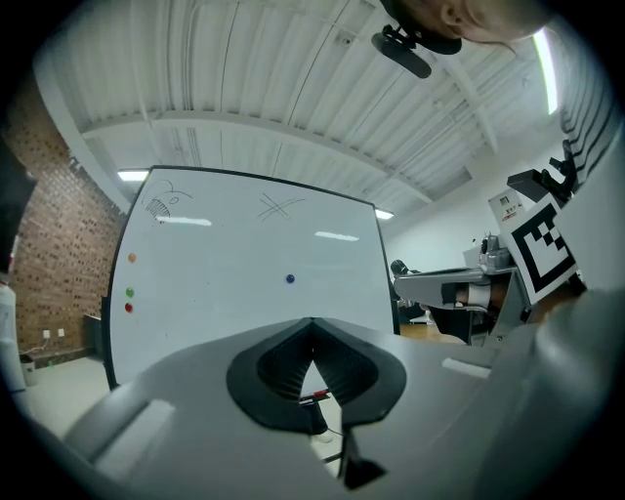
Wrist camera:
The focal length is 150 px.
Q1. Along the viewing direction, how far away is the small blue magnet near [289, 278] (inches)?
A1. 20.3 in.

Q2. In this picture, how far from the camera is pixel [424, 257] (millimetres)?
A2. 2983 mm.

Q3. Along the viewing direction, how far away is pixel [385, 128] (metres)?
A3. 1.417 m.

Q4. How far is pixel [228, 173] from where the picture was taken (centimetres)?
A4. 53.4 cm.

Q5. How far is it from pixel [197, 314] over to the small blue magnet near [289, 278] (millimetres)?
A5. 322 mm.

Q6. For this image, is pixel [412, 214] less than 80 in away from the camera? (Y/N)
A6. N.

